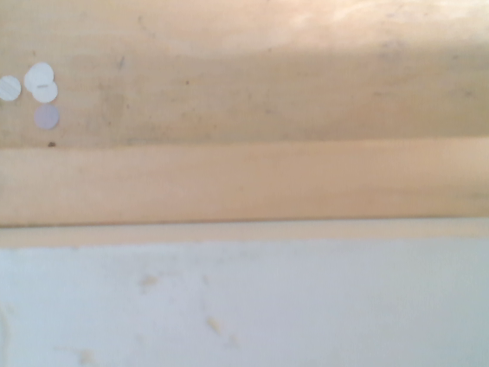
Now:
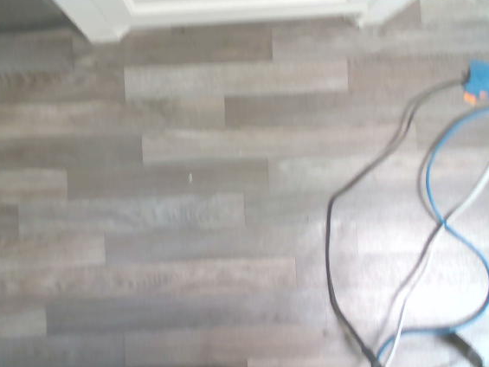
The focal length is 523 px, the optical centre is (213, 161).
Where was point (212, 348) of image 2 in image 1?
out of view
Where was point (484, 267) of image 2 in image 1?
out of view
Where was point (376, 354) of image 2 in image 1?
out of view
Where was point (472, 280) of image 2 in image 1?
out of view
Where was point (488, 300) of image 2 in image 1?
out of view
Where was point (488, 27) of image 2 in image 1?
out of view
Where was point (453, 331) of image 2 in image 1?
out of view
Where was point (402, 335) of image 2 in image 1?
out of view
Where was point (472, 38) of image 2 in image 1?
out of view
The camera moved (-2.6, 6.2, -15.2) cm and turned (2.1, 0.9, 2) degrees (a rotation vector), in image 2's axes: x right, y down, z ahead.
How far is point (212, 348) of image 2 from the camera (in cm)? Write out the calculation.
Same point in image 1: out of view, so can't triangulate
Depth ≈ 104.1 cm
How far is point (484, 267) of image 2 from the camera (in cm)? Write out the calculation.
Same point in image 1: out of view, so can't triangulate
Depth ≈ 104.6 cm
